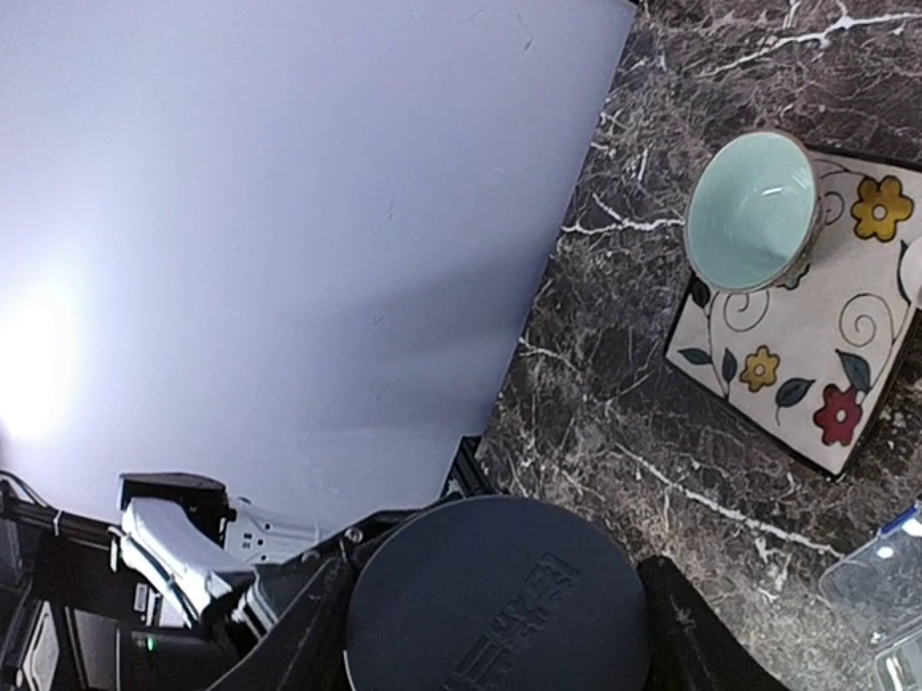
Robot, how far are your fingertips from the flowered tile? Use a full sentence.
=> The flowered tile is located 33.1 cm from the end effector's fingertips.
